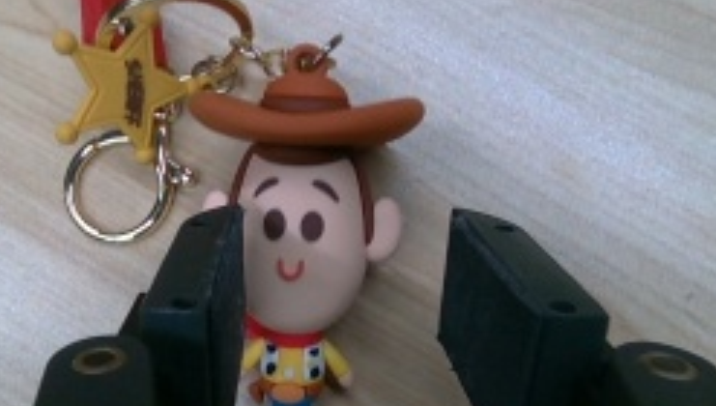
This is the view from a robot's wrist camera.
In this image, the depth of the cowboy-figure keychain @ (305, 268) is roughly 91mm.
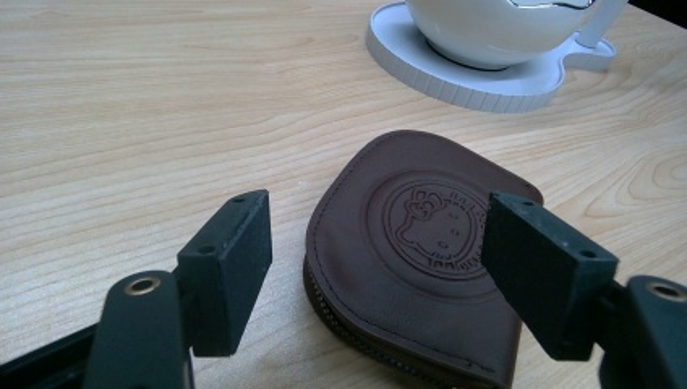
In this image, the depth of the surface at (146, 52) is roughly 235mm.
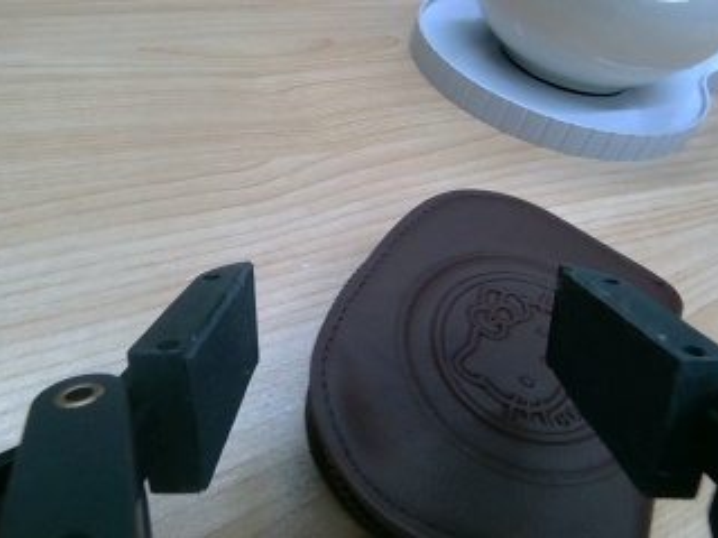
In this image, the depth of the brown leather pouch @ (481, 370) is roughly 116mm.
